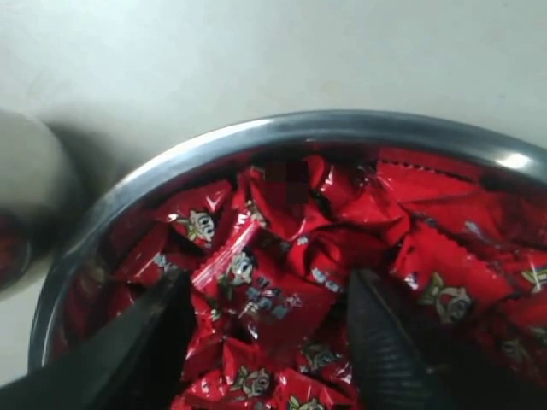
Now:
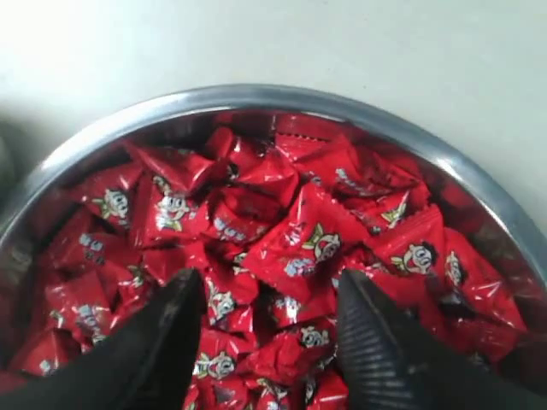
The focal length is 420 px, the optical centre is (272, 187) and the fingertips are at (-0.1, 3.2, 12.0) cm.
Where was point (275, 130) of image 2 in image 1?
[378, 158]
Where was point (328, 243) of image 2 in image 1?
[453, 299]
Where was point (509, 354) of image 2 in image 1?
out of view
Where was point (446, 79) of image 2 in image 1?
out of view
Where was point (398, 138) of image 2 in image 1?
out of view
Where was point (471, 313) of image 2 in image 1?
out of view
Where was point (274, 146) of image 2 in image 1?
[375, 174]
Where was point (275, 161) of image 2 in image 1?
[377, 195]
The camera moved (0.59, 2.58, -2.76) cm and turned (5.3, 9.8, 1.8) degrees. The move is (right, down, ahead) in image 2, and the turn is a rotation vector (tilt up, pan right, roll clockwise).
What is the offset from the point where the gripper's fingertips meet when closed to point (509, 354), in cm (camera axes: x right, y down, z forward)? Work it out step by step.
Same point in image 1: out of view, so can't triangulate
Depth ≈ 15.2 cm
Right of the camera = (x - centre x) × depth / focal length = (509 - 272) × 15.2 / 420 = 8.6 cm
Down from the camera = (y - centre y) × depth / focal length = (354 - 187) × 15.2 / 420 = 6.0 cm
From the fingertips = (right, down, depth) - fingertips = (8.6, 6.0, 15.2) - (-0.1, 3.2, 12.0) = (8.7, 2.8, 3.2) cm
Between the fingers? no
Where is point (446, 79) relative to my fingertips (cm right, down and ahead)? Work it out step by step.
Same point in image 1: out of view, so can't triangulate
Depth ≈ 16.4 cm
Right of the camera = (x - centre x) × depth / focal length = (446 - 272) × 16.4 / 420 = 6.8 cm
Down from the camera = (y - centre y) × depth / focal length = (79 - 187) × 16.4 / 420 = -4.2 cm
From the fingertips = (right, down, depth) - fingertips = (6.8, -4.2, 16.4) - (-0.1, 3.2, 12.0) = (6.9, -7.4, 4.4) cm
Between the fingers? no
